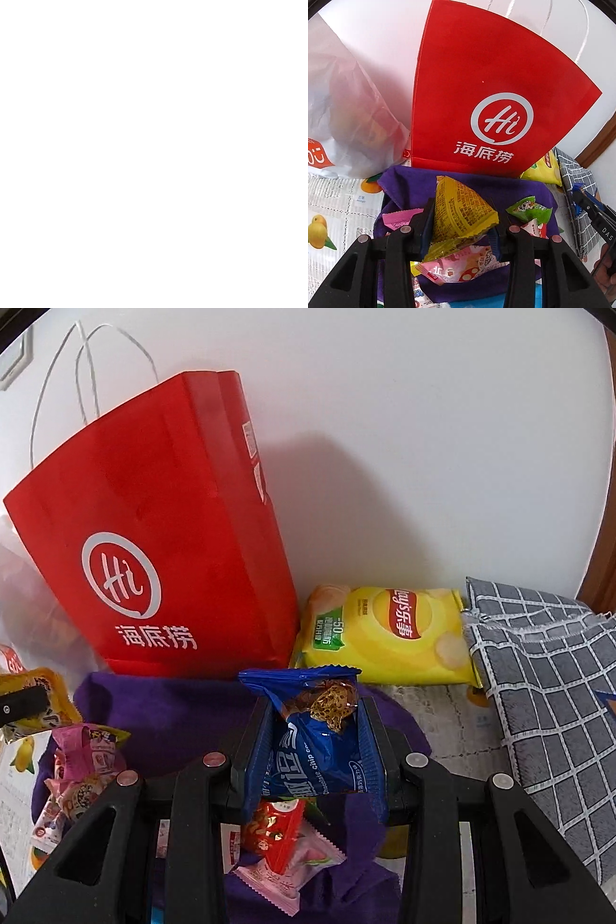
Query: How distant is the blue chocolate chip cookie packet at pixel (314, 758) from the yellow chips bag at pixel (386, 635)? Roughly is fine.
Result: Around 172 millimetres, point to point.
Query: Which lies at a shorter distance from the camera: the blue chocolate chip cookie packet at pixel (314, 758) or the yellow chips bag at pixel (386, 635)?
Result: The blue chocolate chip cookie packet, by the look of it.
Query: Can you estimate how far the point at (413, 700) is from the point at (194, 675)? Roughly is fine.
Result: ~209 millimetres
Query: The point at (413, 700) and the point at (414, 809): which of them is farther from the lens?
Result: The point at (413, 700) is further.
